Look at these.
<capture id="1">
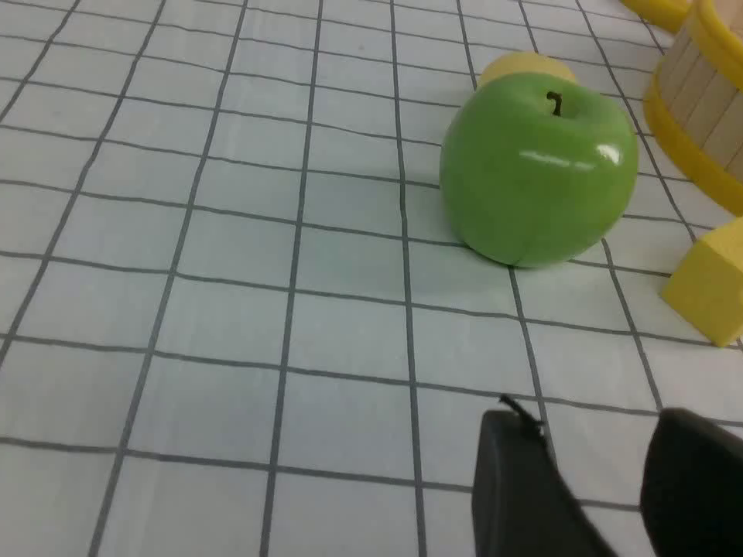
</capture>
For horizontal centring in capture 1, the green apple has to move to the left.
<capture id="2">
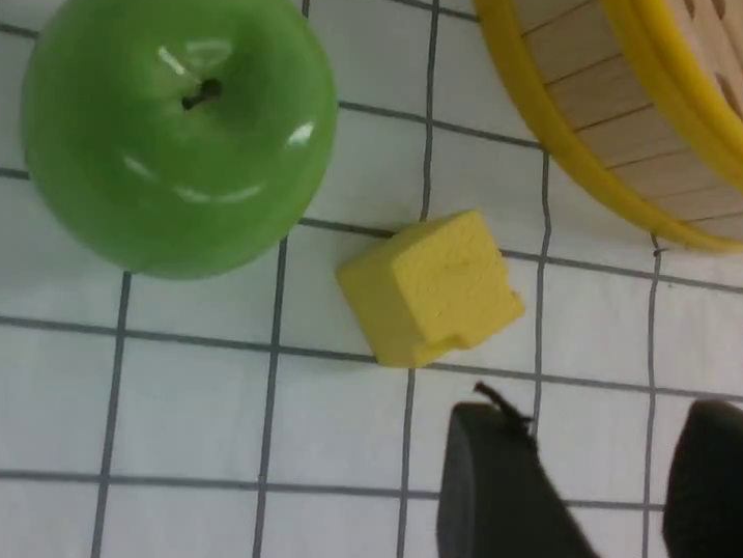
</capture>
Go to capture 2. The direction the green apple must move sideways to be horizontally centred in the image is right.
